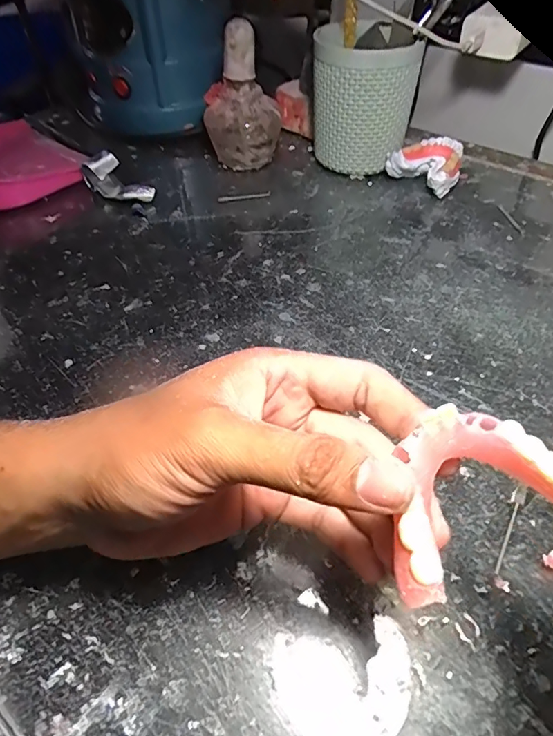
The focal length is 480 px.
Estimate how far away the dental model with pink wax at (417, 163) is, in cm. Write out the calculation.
Edges: (392, 153), (457, 182)
Physical size ≈ 6.7 cm
Size in pixels = √((457 - 392)² + (182 - 153)²) = 71 px
Depth = focal length · physical size / size in pixels = 480 · 6.7 / 71 = 45.3 cm
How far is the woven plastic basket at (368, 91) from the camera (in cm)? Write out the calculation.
Edges: (337, 23), (338, 173)
Physical size ≈ 14.1 cm
Size in pixels = √((338 - 337)² + (173 - 23)²) = 150 px
Depth = focal length · physical size / size in pixels = 480 · 14.1 / 150 = 45.1 cm
